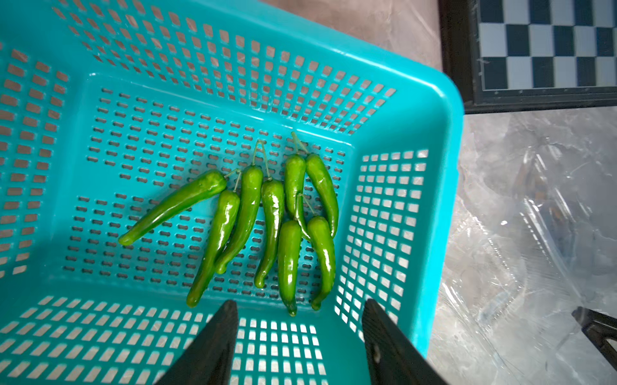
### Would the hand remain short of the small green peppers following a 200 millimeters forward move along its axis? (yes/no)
No.

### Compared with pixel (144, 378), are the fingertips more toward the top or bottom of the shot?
Top.

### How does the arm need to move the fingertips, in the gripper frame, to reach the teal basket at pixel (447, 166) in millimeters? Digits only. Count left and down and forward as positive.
[-107, -30, +86]

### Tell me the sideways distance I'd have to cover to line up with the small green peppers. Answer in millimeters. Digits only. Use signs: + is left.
+54

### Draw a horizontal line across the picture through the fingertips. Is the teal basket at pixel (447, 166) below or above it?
Above.

